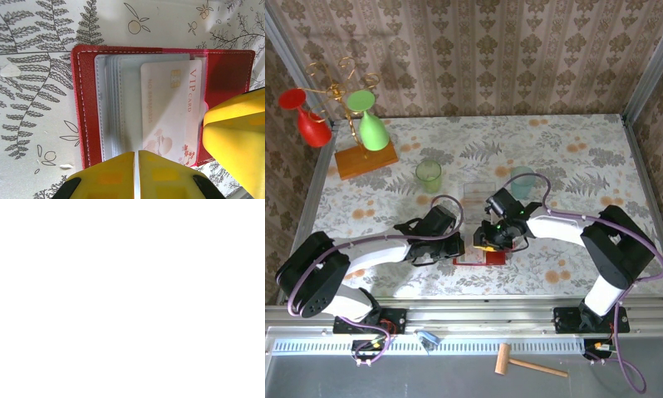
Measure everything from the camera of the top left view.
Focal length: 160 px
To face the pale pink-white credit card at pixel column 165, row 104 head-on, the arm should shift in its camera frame up.
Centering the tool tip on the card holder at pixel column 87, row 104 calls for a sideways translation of 27 mm to the left.
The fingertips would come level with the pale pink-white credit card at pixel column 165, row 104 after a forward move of 20 mm.
